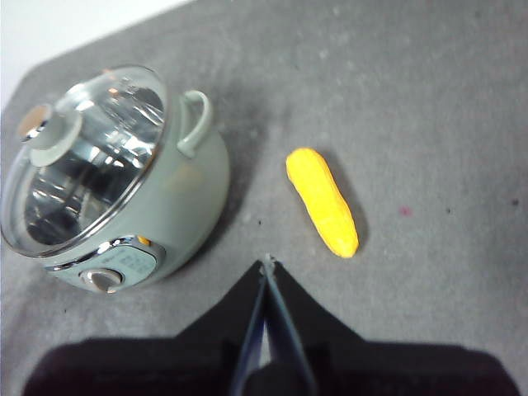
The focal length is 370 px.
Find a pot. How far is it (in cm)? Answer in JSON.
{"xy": [194, 186], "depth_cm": 39.2}
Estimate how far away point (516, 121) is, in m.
0.354
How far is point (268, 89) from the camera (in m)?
0.529
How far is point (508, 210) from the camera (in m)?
0.322
